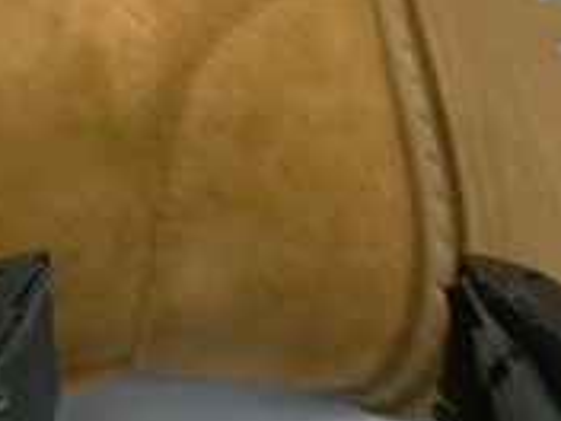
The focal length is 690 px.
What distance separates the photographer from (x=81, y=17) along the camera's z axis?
124mm

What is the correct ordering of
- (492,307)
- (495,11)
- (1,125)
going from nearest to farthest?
(492,307)
(1,125)
(495,11)

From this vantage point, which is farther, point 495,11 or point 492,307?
point 495,11

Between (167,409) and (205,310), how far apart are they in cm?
6.2

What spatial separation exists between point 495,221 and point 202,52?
0.062 m

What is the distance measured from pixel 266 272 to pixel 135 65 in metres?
0.044

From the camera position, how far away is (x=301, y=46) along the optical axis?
134 millimetres

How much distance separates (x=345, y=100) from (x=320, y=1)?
2.1 centimetres

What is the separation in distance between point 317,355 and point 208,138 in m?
0.048

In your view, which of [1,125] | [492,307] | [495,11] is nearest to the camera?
[492,307]

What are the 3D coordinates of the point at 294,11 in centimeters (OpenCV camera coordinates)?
(0.2, -3.7, 13.6)

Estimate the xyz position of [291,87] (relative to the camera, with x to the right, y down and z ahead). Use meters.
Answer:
(0.002, -0.022, 0.131)

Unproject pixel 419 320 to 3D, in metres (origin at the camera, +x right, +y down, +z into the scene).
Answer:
(0.026, 0.021, 0.134)

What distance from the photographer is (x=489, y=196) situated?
0.435ft

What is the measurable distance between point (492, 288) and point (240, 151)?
0.052m

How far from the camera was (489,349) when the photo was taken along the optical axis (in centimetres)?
9.4

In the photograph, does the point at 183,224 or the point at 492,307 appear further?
the point at 183,224

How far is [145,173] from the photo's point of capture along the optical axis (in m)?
0.123

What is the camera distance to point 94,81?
0.400ft

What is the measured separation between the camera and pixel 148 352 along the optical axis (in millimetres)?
131

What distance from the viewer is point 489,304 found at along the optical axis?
0.314 ft

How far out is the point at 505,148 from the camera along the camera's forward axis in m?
0.136
